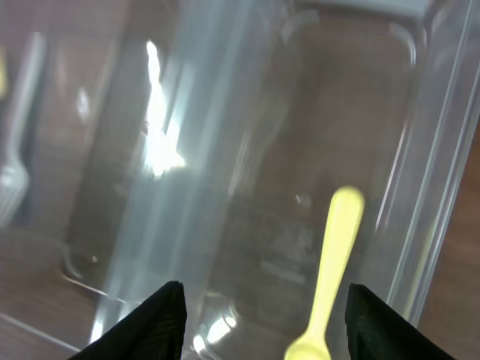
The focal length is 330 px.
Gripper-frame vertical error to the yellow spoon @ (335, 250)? Down: 6.9 cm.
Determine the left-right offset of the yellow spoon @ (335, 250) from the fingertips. Right: 4.9 cm.
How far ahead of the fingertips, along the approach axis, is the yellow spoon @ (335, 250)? Around 11.4 cm.
